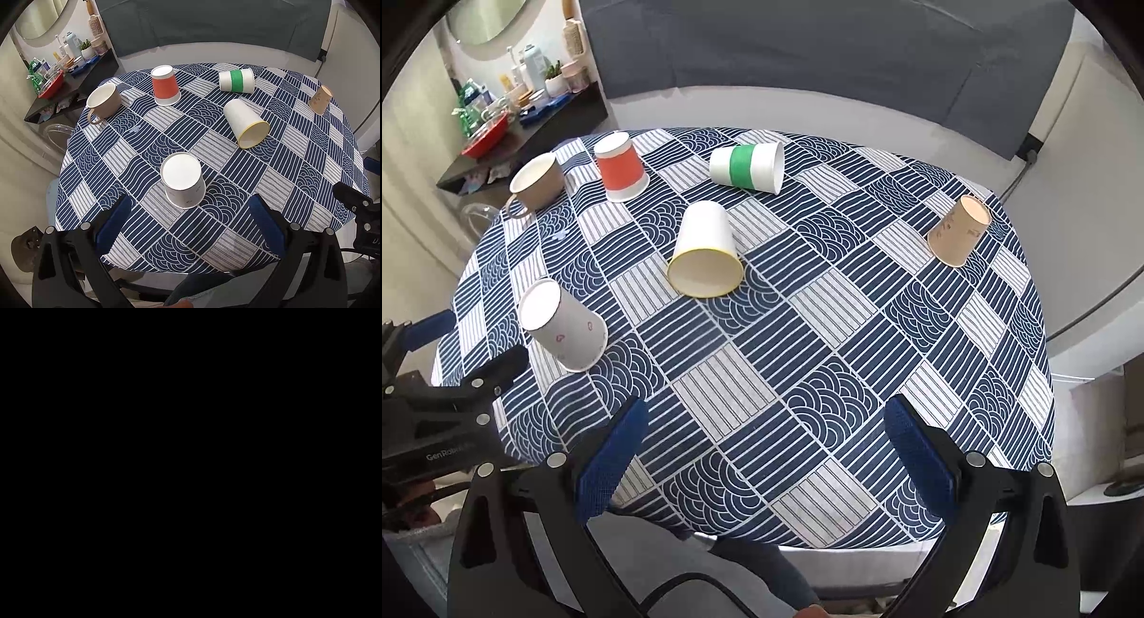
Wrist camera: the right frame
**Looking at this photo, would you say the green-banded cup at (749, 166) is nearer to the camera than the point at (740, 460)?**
no

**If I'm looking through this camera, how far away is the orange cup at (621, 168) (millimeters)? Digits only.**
340

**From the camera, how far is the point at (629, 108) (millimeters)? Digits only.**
635

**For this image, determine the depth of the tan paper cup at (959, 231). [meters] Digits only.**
0.300

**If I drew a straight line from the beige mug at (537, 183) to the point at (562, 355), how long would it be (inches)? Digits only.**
12.6

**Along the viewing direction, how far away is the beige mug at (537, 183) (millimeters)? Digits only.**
335

